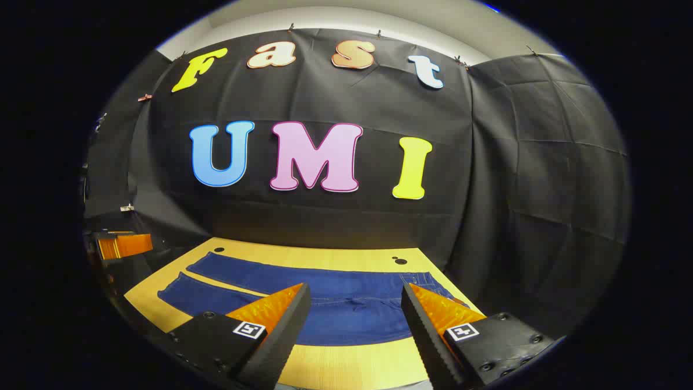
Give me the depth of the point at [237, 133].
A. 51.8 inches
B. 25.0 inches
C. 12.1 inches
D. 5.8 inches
B.

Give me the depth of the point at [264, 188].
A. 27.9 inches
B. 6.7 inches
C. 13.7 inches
A.

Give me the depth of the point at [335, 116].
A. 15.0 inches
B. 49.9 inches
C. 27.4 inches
C.

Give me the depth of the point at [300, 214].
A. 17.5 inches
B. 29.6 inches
B.

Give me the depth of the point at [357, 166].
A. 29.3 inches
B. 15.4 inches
A.

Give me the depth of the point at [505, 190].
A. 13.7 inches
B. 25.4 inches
B.

